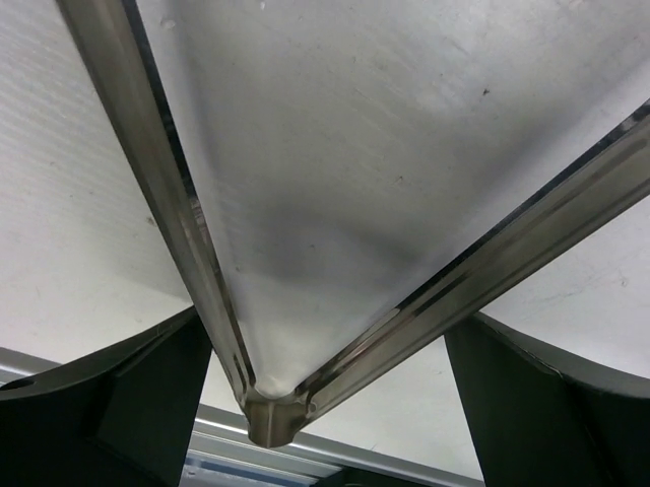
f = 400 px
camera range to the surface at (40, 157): 10.8 cm
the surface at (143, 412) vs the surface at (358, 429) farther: the surface at (358, 429)
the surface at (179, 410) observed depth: 11.3 cm
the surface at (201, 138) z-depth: 10.3 cm
